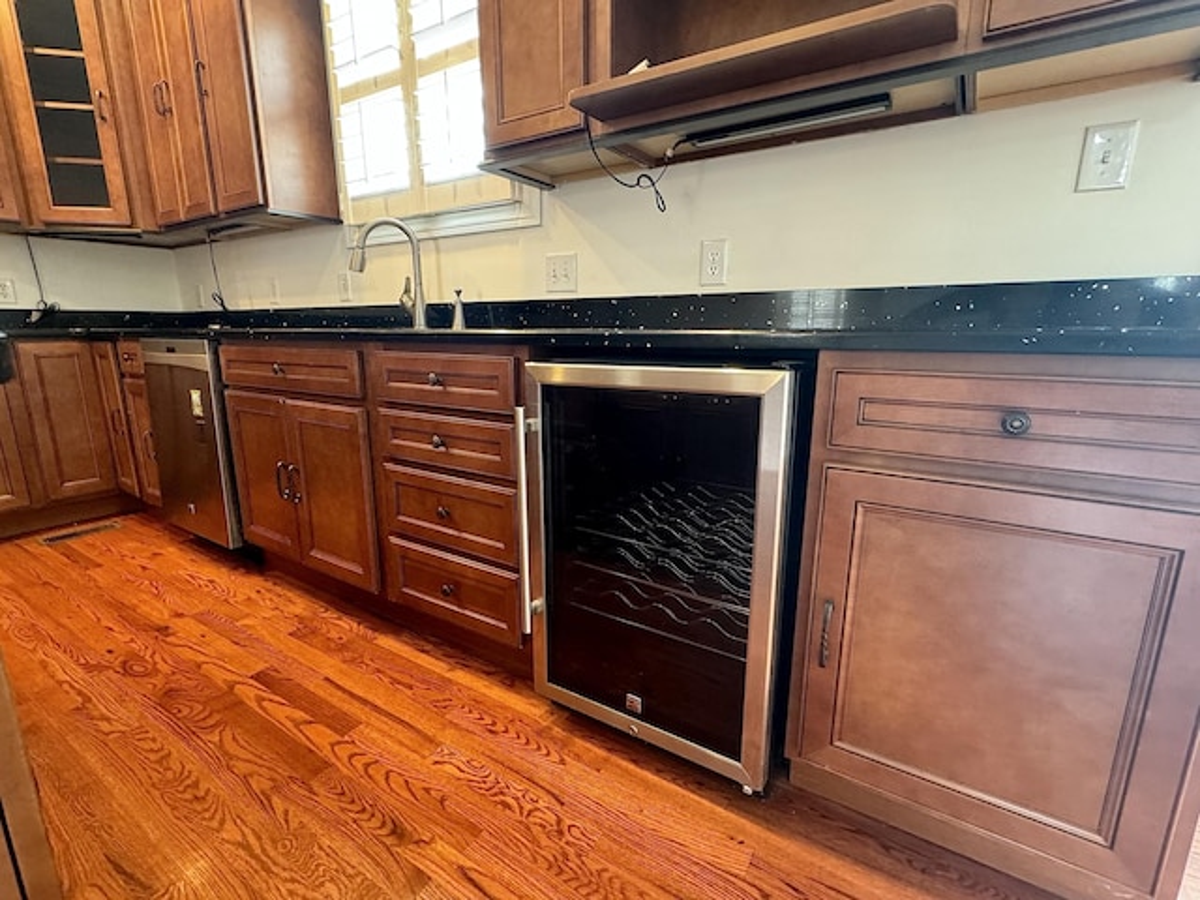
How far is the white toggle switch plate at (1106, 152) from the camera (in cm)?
106.9
